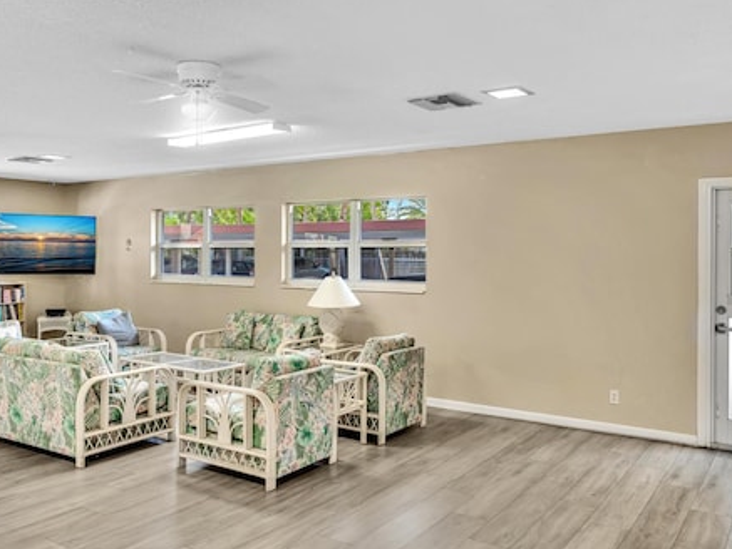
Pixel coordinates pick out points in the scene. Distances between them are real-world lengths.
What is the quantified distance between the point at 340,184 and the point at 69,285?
4.95 metres

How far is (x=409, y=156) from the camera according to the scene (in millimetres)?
6546

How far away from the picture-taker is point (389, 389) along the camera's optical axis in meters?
5.26

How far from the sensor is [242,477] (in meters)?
4.35

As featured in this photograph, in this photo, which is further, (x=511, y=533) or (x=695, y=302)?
(x=695, y=302)

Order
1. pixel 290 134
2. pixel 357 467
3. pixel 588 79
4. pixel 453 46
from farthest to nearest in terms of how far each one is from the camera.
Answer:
pixel 290 134 > pixel 357 467 > pixel 588 79 > pixel 453 46

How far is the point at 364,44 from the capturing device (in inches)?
125

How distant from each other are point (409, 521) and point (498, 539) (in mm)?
503

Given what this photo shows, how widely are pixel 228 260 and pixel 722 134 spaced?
5.49 metres

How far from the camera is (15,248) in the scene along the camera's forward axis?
859 cm

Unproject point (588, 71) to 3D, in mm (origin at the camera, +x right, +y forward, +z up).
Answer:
(1224, 3614, 1119)

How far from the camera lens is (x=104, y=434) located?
470cm

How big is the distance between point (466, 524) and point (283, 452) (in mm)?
1247

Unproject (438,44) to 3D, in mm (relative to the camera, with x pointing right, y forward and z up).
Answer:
(348, 3171, 1117)

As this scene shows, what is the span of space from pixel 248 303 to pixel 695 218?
4814 millimetres

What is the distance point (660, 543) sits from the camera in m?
3.46

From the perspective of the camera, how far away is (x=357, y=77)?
3783 millimetres

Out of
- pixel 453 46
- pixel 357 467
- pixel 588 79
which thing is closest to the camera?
pixel 453 46

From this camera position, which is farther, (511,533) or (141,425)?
(141,425)

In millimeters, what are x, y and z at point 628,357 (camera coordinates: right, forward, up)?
(2146, 5397, -677)

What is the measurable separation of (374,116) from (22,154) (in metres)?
4.09

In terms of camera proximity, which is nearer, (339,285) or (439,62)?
(439,62)

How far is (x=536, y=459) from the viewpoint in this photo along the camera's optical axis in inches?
190
